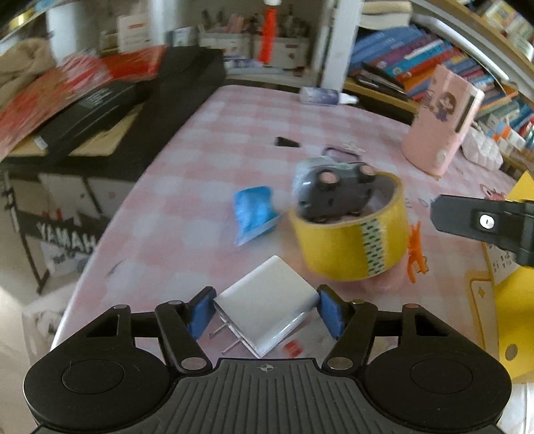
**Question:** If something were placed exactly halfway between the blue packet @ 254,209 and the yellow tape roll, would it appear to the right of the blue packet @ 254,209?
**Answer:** yes

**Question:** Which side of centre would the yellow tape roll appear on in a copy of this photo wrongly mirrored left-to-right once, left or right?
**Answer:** left

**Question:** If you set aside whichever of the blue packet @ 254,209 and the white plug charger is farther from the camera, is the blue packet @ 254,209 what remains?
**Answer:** no

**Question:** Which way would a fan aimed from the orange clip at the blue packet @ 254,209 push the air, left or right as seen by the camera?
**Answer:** left

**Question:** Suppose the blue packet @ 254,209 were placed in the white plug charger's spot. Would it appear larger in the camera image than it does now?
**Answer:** yes

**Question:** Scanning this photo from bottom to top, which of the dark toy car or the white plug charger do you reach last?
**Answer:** the dark toy car

